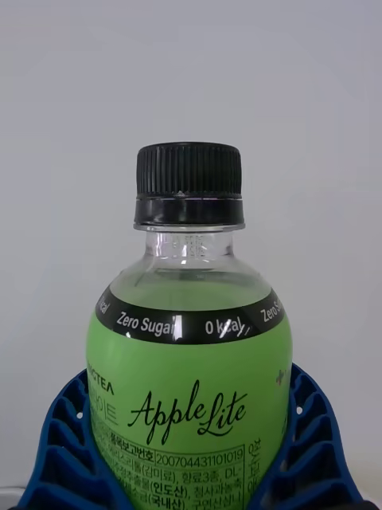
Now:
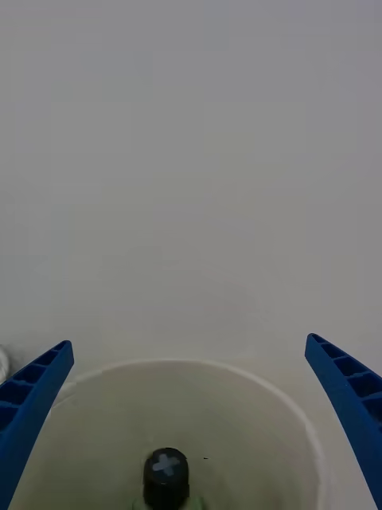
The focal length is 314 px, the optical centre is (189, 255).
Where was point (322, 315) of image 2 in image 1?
out of view
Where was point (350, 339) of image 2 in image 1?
out of view
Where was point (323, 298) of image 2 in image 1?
out of view
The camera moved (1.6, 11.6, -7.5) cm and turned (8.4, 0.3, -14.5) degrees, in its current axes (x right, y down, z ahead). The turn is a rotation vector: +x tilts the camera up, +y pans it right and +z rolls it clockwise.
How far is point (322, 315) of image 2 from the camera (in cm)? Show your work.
Same point in image 1: out of view, so can't triangulate
Depth by eye ≈ 28.2 cm
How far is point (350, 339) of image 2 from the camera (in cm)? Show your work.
Same point in image 1: out of view, so can't triangulate
Depth by eye ≈ 28.2 cm
